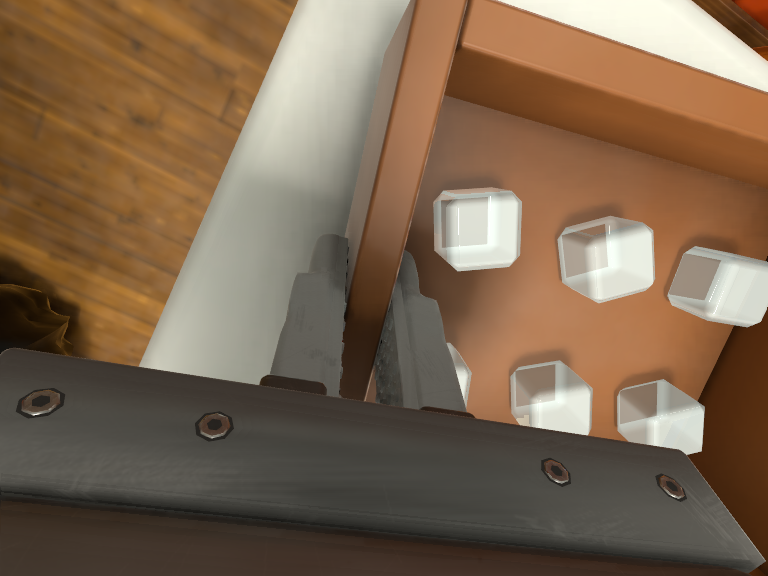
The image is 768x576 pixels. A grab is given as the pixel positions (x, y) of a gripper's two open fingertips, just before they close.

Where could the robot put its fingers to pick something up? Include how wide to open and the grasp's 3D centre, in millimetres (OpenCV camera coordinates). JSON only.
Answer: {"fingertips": [[522, 285], [664, 219]], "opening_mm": 63, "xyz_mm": [86, -14, 174]}

